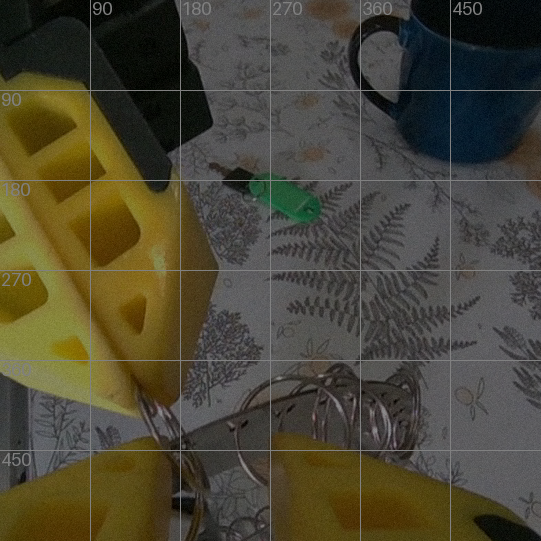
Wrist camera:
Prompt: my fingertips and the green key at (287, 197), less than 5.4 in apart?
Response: no

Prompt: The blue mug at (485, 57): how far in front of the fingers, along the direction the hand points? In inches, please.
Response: ~8.7 in

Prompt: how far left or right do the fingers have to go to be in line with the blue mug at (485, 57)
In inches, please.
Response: right 5.6 in

